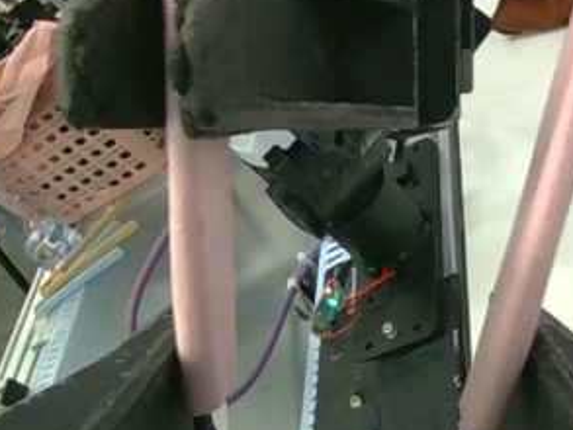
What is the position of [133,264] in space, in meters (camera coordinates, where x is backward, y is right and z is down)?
(-0.909, -0.158, 0.052)

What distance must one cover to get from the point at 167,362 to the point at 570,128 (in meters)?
0.059

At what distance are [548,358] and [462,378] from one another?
43.7 cm

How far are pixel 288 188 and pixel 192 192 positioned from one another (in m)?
0.429

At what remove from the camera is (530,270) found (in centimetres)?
10.8

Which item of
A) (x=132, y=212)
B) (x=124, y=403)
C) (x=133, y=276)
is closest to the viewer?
(x=124, y=403)

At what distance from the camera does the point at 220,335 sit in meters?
0.118

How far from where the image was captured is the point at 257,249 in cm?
76.8

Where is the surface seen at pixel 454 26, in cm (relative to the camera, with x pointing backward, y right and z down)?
(-16.5, 3.4, -3.7)

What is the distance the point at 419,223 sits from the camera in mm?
608

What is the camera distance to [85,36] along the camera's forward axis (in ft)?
0.323

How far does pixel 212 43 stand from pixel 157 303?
749 mm

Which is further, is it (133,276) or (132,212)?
(132,212)

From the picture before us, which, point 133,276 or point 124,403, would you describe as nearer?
point 124,403

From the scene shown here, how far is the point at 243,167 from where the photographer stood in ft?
2.843

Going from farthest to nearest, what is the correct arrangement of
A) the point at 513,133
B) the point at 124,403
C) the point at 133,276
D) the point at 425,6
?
the point at 133,276
the point at 513,133
the point at 425,6
the point at 124,403

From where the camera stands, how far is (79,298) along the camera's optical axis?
94.7 centimetres

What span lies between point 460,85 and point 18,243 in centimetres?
92.6

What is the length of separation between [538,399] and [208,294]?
0.147 ft

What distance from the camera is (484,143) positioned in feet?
2.123

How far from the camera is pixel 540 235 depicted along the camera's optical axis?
106 millimetres

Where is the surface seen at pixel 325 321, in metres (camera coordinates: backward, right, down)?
(-0.625, 0.030, 0.079)

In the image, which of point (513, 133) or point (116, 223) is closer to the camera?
point (513, 133)
